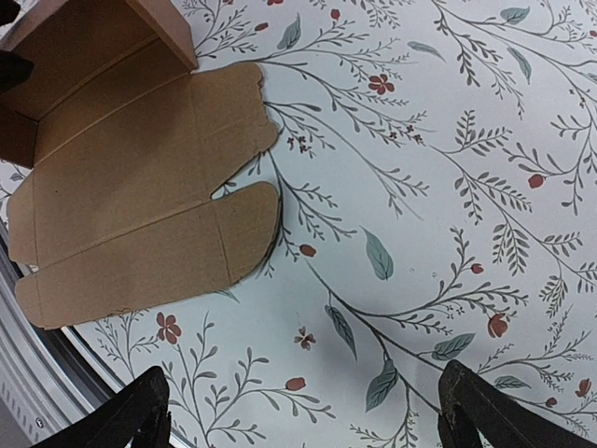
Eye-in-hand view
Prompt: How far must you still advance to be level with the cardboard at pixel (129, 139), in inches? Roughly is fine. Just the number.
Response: 5

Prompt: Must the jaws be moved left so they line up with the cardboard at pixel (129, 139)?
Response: yes

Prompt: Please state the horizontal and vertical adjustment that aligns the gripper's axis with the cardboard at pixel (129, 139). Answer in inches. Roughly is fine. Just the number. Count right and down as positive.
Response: (-5, -2)

